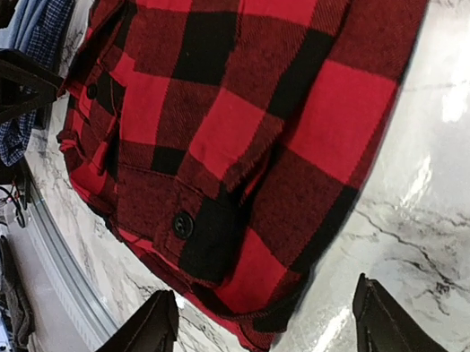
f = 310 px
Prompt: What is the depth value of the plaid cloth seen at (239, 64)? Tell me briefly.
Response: It's 129 mm away.

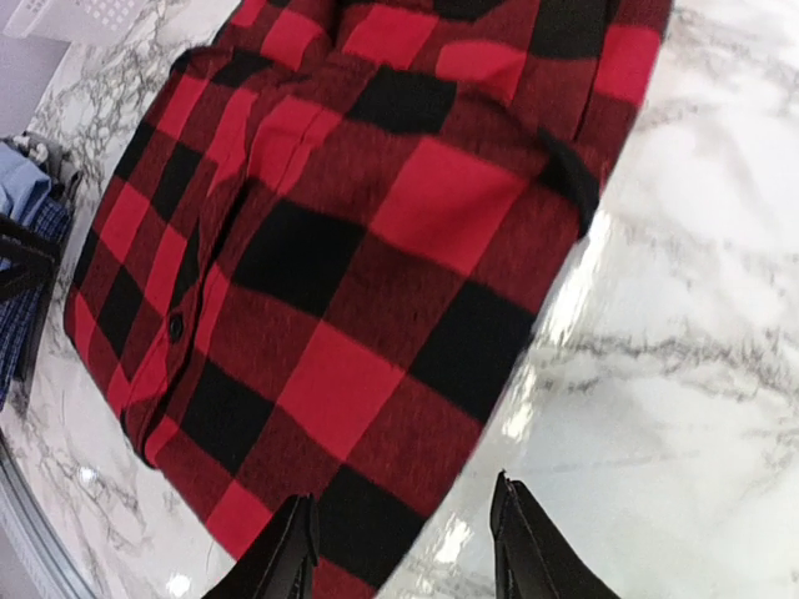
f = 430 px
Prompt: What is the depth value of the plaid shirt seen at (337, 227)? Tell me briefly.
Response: It's 150 mm away.

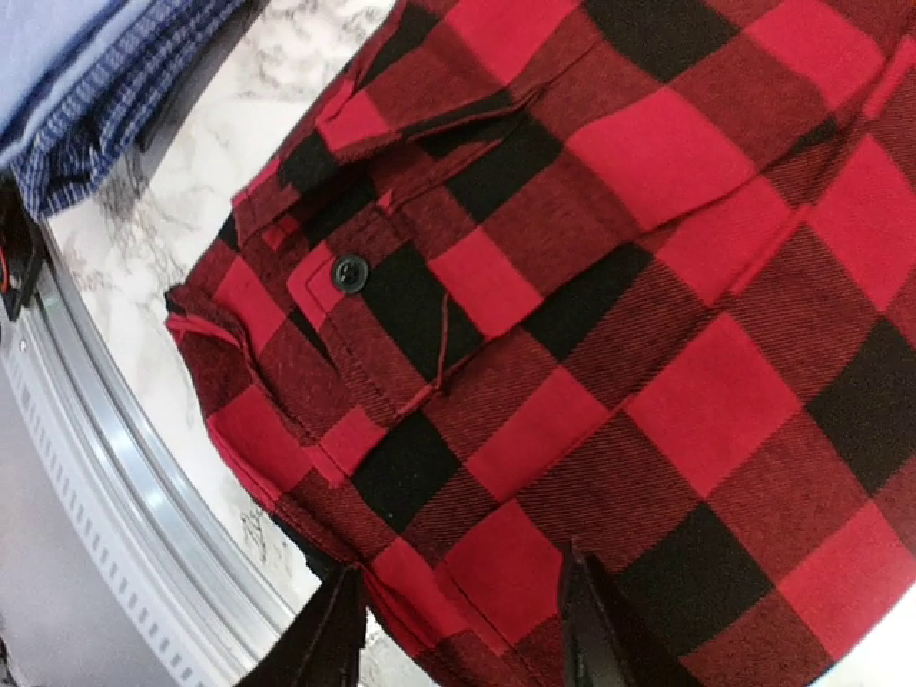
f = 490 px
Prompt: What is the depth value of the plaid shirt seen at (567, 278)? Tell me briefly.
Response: It's 134 mm away.

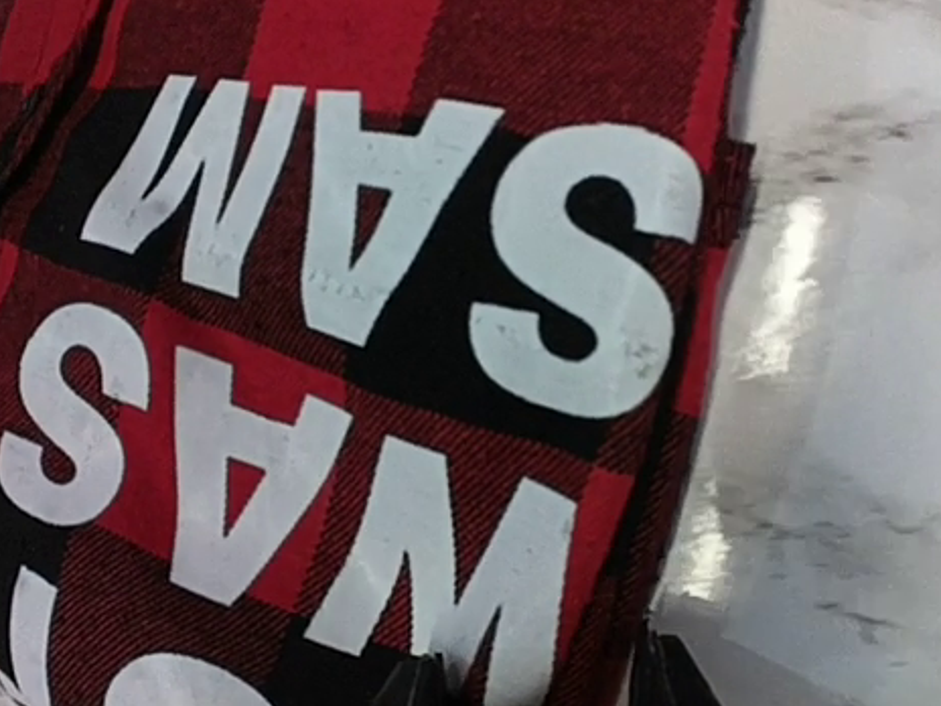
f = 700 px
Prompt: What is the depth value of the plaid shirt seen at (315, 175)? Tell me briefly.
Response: It's 108 mm away.

